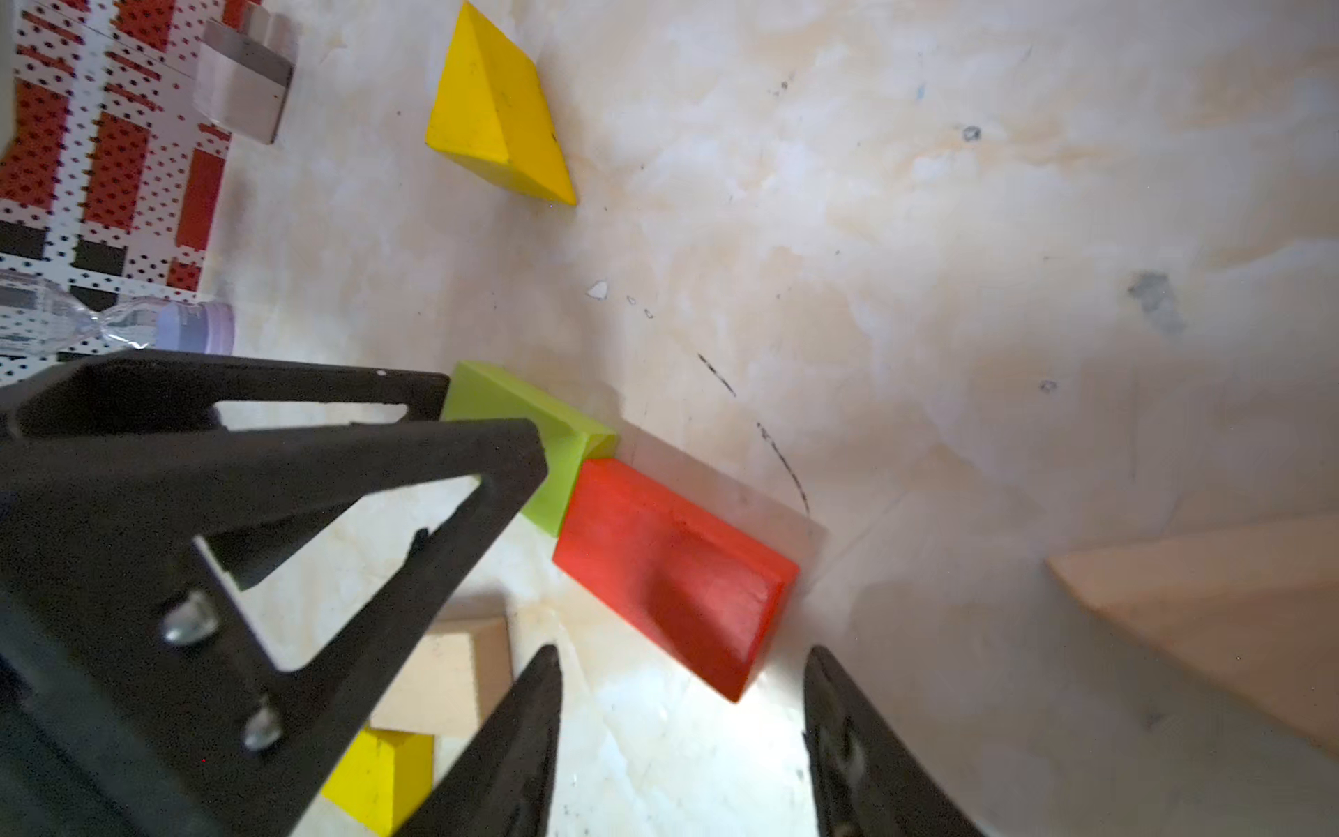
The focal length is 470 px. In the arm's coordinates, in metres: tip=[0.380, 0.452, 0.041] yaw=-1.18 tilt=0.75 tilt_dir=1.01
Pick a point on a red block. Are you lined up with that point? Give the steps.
Red block: pixel (653, 557)
Where the gripper would land if lowered vertically: (697, 662)
Offset right in the image ≈ -0.011 m
Offset up in the image ≈ 0.020 m
Image right, in the arm's axes = (cos(yaw), sin(yaw)) = (cos(-1.18), sin(-1.18)) = (0.381, -0.925)
Image up, in the arm's axes = (-sin(yaw), cos(yaw)) = (0.925, 0.381)
Move = offset right × image right + offset up × image up = -0.011 × (0.381, -0.925) + 0.020 × (0.925, 0.381) = (0.014, 0.018) m
New position = tip + move = (0.380, 0.452) + (0.014, 0.018) = (0.394, 0.470) m
Distance to move = √(0.014² + 0.018²) = 0.023 m
Lined up (within 0.02 m)? 0.023 ≥ 0.02, so no
